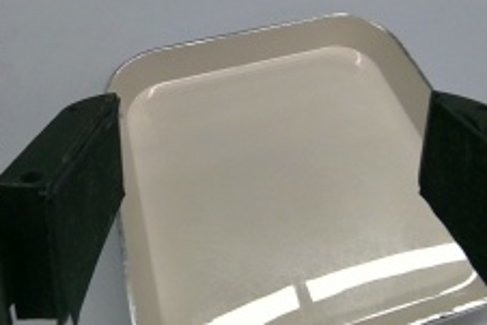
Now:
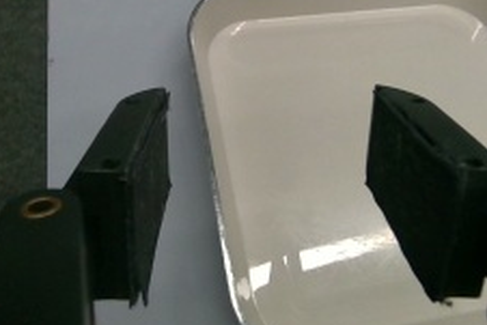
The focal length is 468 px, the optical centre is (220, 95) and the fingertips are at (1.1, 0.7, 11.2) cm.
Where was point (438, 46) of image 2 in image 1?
[329, 83]
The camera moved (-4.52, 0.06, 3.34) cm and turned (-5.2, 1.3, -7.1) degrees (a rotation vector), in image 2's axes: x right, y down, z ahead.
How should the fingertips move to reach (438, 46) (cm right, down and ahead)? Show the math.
In image 1: (329, 83)
Lens distortion: small
Without the rotation = (329, 83) rotated by (5.2, -1.3, 7.1) degrees = (322, 54)
Parallax in x = 322 - 438 = -116 px
Pixels from centre = 322 - 220 = 102 px
Depth = (focal length * move right - pixels from centre * move ahead) / parallax = (468 * (-4.52) - 102 * 3.34) / (-116) = (-2115.36 - 340.68) / (-116) = -2456.04 / (-116) = 21.2 cm
Right of the camera = (x - centre x) * depth / focal length = (438 - 220) * 21.2 / 468 = 9.9 cm
Down from the camera = (y - centre y) * depth / focal length = (46 - 95) * 21.2 / 468 = -2.2 cm
From the fingertips = (right, down, depth) - fingertips = (9.9, -2.2, 21.2) - (1.1, 0.7, 11.2) = (8.8, -2.9, 10.0) cm
Would closing now pinch that exact spot? no
